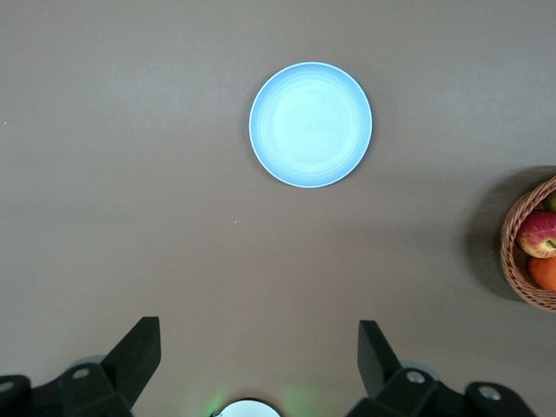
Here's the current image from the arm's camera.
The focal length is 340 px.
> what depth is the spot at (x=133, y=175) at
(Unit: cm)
61.0cm
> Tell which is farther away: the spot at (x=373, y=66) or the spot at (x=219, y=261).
the spot at (x=219, y=261)
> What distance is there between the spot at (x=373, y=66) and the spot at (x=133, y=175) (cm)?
45.4cm
